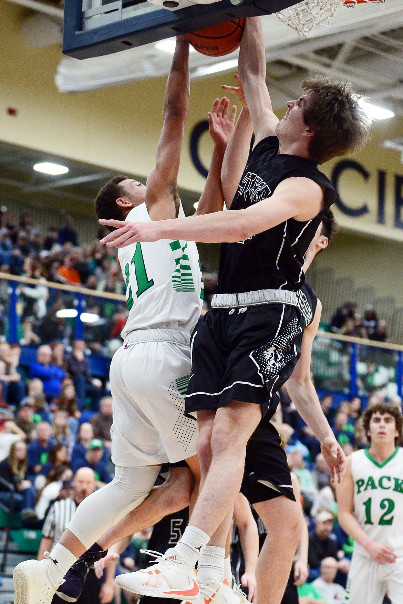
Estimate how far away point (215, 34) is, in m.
4.10
